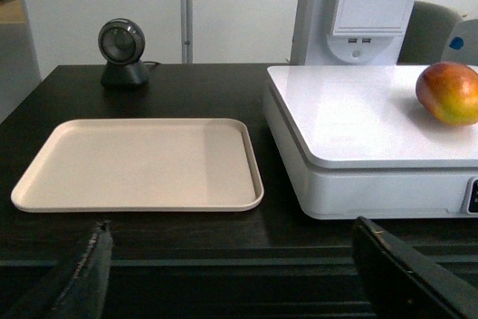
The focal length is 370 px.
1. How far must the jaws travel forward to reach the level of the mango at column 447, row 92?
Around 0.290 meters to go.
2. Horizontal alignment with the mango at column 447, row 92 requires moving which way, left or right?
That's right.
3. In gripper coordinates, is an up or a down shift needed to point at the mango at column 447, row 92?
Shift down.
